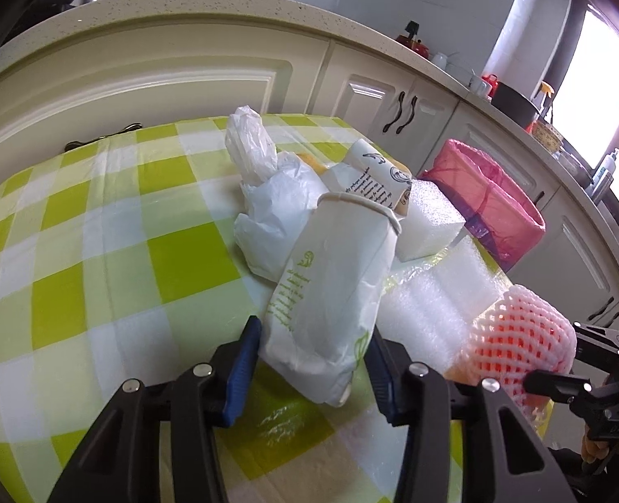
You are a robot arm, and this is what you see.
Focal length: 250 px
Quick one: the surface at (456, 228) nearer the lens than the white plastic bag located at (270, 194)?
no

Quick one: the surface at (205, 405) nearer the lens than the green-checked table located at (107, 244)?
yes

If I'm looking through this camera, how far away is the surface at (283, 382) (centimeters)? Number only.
12.9

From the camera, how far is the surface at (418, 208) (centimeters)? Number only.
19.4

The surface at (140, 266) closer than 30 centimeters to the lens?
yes

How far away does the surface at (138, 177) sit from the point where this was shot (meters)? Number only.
0.200

